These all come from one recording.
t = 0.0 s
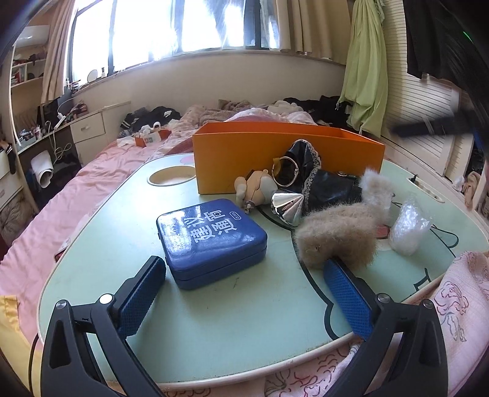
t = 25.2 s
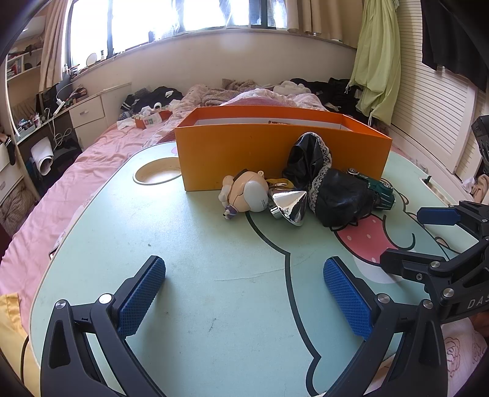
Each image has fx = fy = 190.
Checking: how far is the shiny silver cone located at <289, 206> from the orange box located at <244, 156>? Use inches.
The Euclidean distance from the shiny silver cone located at <289, 206> to the orange box located at <244, 156> measures 2.5in.
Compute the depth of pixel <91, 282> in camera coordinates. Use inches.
The distance from the camera to pixel <91, 282> is 3.8in.
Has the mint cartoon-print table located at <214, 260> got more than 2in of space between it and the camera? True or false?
true
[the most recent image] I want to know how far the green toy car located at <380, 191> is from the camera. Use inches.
Seen from the camera, the green toy car located at <380, 191> lies at a depth of 5.7in.
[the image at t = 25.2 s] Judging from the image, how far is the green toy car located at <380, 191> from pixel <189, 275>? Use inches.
Taking depth into account, the green toy car located at <380, 191> and pixel <189, 275> are 7.1in apart.
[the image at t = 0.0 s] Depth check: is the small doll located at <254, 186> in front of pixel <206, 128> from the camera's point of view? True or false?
true
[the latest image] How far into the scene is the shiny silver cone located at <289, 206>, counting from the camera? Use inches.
The distance from the camera to the shiny silver cone located at <289, 206> is 5.2in.
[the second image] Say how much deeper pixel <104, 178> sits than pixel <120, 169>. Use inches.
The camera's distance to pixel <104, 178> is greater than its distance to pixel <120, 169> by 11.4in.
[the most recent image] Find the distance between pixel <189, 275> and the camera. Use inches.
The range from the camera to pixel <189, 275> is 4.4in.
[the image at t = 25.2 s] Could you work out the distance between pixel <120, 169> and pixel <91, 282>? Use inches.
The straight-line distance between pixel <120, 169> and pixel <91, 282> is 7.8in.
